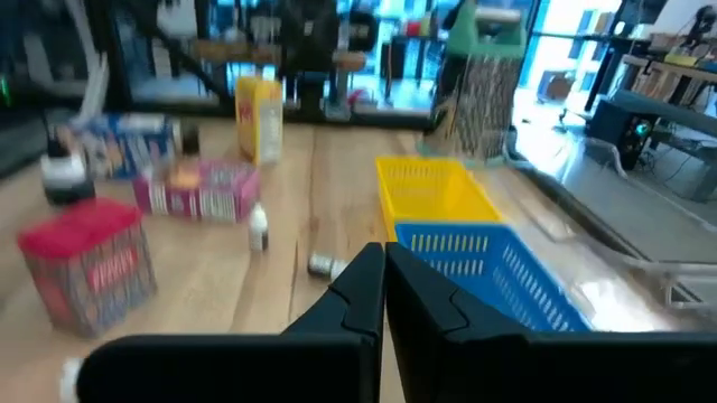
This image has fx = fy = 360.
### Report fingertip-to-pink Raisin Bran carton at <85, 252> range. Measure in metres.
Around 0.226 m.

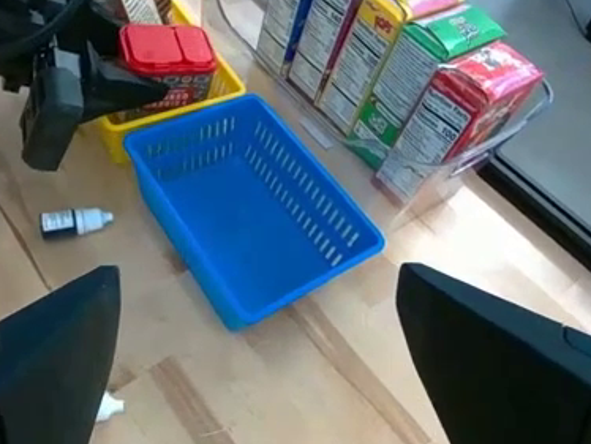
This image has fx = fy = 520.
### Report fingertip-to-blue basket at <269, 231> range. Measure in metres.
Around 0.274 m.

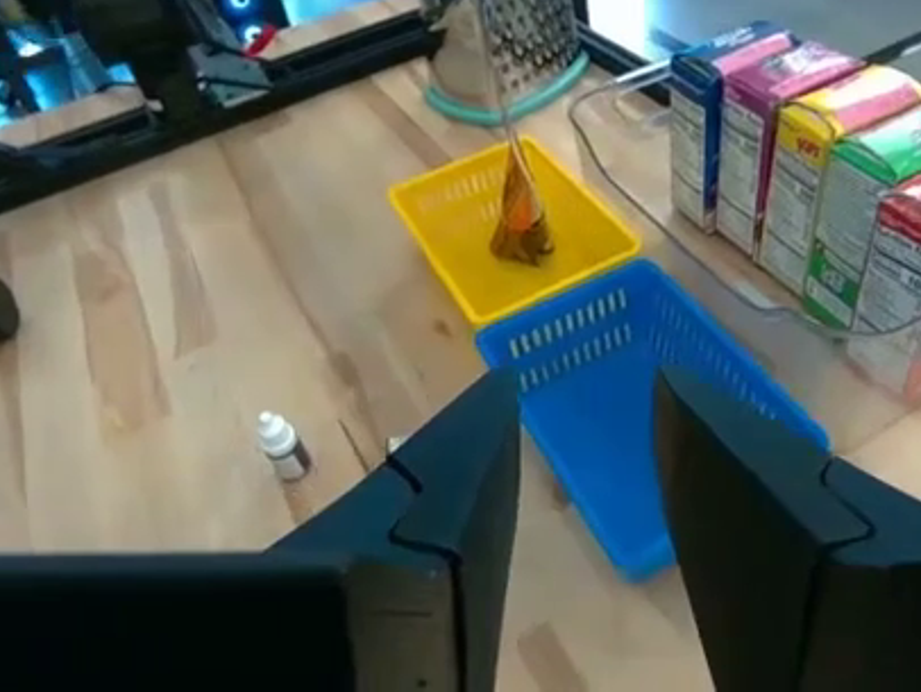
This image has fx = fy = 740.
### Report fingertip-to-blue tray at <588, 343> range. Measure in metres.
Around 0.326 m.

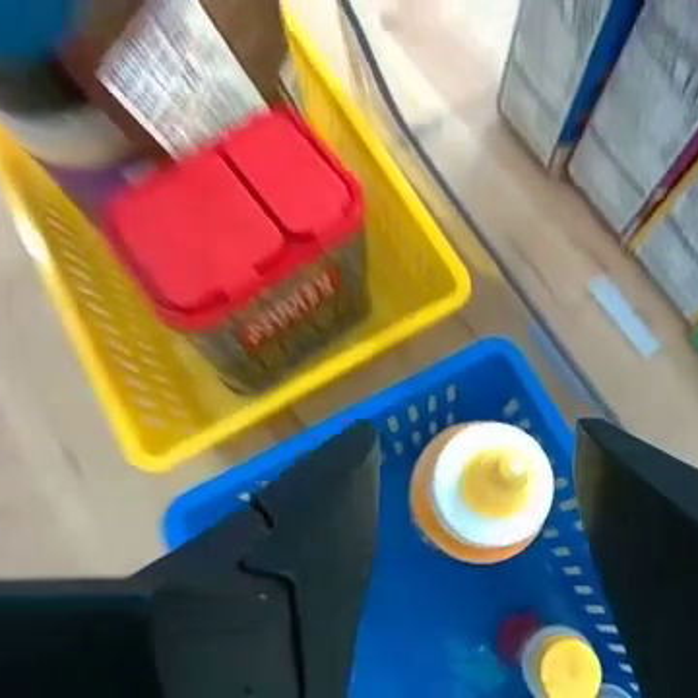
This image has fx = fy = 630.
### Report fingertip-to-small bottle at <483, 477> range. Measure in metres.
Around 0.025 m.

